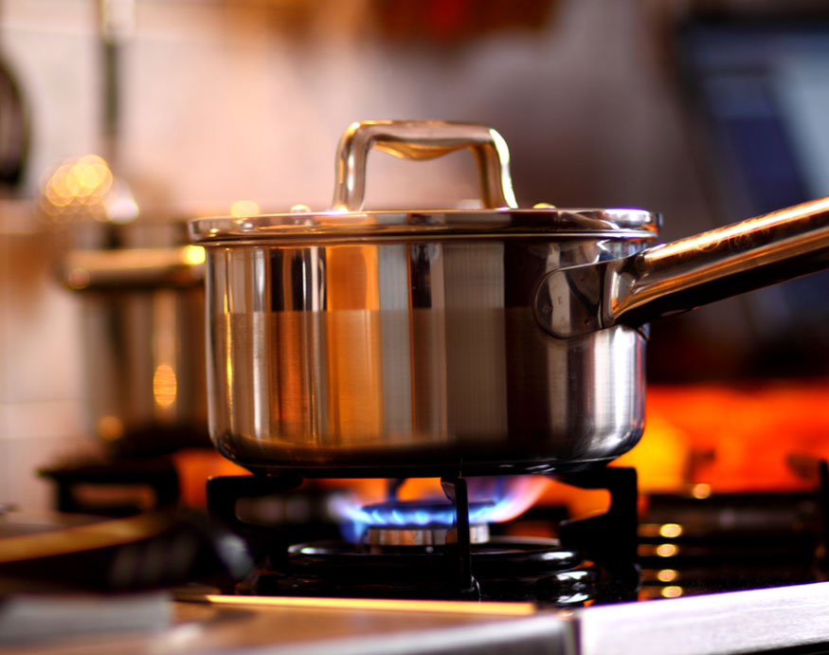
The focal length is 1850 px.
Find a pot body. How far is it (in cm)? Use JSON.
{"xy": [414, 359], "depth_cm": 65.0}
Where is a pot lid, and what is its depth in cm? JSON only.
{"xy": [423, 219], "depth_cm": 64.6}
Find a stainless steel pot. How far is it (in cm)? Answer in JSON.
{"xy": [141, 334], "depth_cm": 115.6}
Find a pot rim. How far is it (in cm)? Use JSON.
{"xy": [426, 227], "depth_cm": 64.7}
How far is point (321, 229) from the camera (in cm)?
65.2
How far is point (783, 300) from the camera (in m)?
1.487
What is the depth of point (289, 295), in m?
0.665
